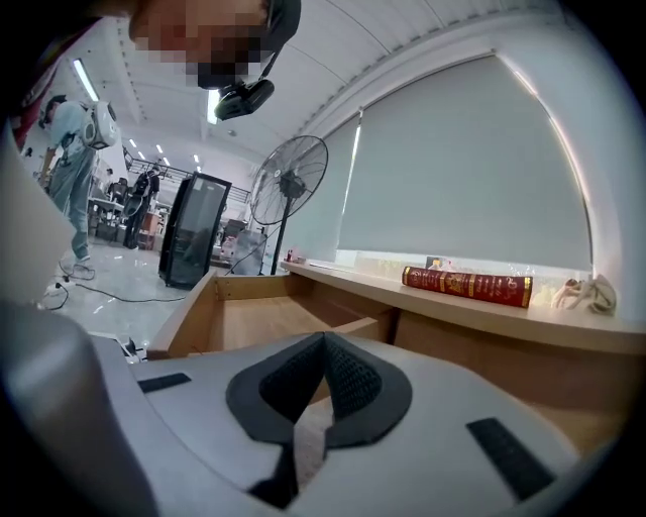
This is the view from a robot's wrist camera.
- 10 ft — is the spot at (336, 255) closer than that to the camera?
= Yes.
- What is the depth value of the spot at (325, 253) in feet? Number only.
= 5.1
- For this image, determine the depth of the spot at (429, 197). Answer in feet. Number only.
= 2.7
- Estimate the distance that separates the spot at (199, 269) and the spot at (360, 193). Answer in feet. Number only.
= 5.3
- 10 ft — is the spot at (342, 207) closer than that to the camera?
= Yes.
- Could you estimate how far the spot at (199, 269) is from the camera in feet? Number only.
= 3.7
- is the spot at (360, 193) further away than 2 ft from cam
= Yes.
